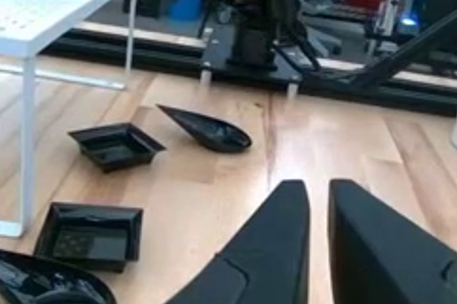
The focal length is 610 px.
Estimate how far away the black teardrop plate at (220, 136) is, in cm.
61.0
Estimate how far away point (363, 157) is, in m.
0.61
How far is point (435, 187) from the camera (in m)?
0.58
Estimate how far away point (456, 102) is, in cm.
76.8
